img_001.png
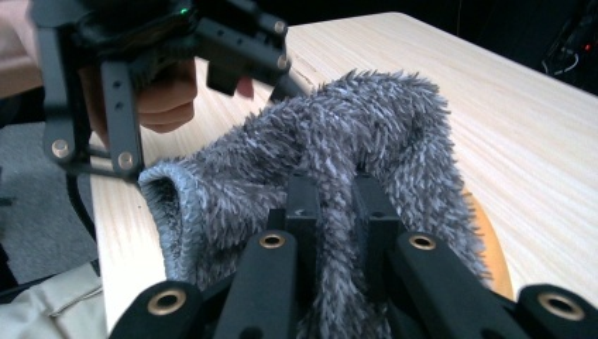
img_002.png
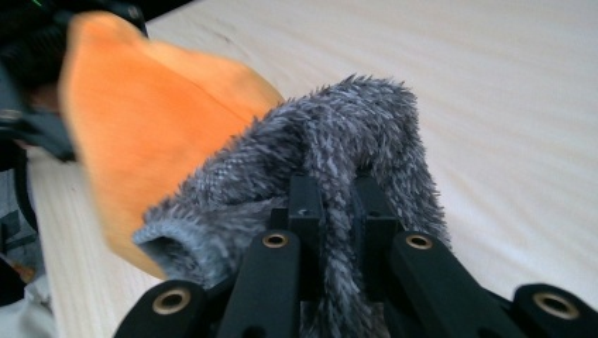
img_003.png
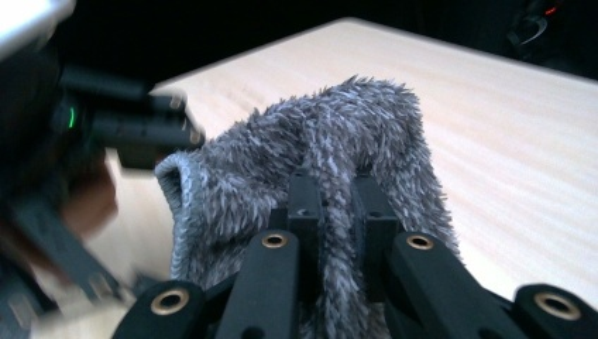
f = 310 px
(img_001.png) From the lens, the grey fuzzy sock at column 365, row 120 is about 9cm away.
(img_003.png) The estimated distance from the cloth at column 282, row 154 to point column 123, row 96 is 9cm.
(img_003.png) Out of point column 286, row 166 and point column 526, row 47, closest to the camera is point column 286, row 166.
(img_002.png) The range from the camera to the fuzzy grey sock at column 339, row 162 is 9cm.
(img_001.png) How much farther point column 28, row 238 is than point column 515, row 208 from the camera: 76cm.
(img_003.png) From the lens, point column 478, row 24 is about 139cm away.
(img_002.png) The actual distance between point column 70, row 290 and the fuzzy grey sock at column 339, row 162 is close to 21cm.
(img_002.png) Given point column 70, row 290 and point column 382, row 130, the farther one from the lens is point column 70, row 290.
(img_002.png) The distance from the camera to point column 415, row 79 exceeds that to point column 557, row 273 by 13cm.
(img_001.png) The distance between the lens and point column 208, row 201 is 9cm.
